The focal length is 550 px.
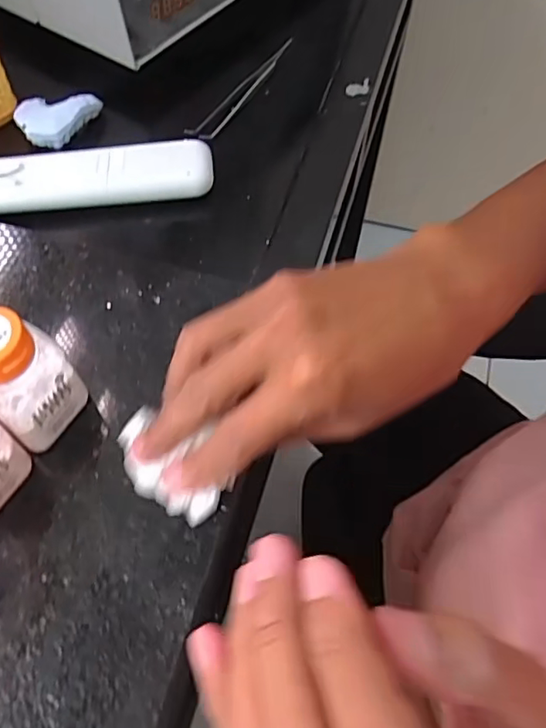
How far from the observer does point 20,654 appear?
0.731ft

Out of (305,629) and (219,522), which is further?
(219,522)

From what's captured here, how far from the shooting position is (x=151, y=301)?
0.31m

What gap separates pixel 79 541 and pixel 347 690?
14.3cm

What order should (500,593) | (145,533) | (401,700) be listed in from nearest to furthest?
(401,700), (145,533), (500,593)

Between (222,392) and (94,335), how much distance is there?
0.10 metres

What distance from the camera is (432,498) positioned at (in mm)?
515

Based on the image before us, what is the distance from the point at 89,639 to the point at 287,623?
0.11 metres

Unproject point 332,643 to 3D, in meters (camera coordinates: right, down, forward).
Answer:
(0.011, 0.066, 0.150)

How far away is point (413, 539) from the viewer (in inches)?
19.70

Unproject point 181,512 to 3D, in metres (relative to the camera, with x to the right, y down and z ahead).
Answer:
(-0.044, 0.063, 0.248)

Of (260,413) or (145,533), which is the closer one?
(260,413)

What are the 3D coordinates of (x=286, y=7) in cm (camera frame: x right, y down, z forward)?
(0.8, -34.1, 49.5)

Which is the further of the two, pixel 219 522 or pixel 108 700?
pixel 219 522

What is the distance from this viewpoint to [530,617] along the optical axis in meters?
0.33

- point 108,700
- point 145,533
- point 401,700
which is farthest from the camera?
point 145,533

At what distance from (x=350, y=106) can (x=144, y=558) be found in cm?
34.5

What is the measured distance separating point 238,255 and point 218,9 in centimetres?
24.7

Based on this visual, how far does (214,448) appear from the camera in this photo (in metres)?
0.24

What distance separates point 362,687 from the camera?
144 mm

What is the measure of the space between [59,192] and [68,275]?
0.08 meters

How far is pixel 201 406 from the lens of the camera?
0.24 meters

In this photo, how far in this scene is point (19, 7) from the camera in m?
0.43
